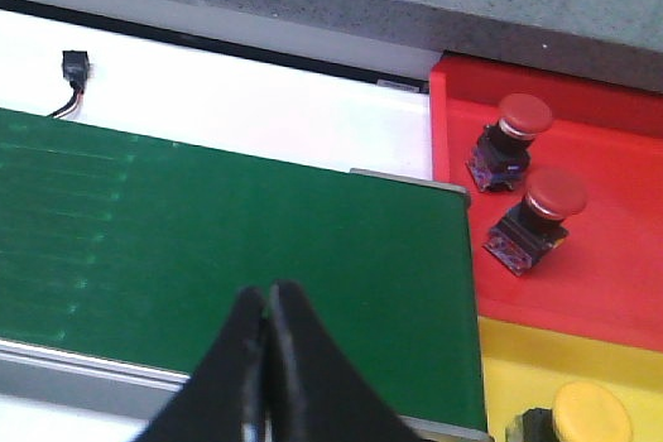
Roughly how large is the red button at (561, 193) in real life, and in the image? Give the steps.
Real size: about 3.6 cm
Edge pixels: (527, 193), (586, 193)
Size in the image = 586 - 527 = 59 px
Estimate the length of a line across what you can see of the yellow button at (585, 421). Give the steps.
Real size: about 3.6 cm
Edge pixels: (553, 421), (629, 421)
Size in the image = 629 - 553 = 76 px
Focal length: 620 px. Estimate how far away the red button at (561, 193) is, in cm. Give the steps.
Depth = focal length * real size / size in the image = 620 * 3.6 / 59 = 37.8 cm
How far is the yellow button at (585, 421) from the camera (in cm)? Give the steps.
Depth = focal length * real size / size in the image = 620 * 3.6 / 76 = 29.4 cm
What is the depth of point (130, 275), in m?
0.332
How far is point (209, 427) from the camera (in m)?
0.070
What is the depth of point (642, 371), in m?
0.388
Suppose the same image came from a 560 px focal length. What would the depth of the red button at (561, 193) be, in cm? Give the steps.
Depth = focal length * real size / size in the image = 560 * 3.6 / 59 = 34.2 cm
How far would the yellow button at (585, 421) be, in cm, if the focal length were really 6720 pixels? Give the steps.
Depth = focal length * real size / size in the image = 6720 * 3.6 / 76 = 318.3 cm
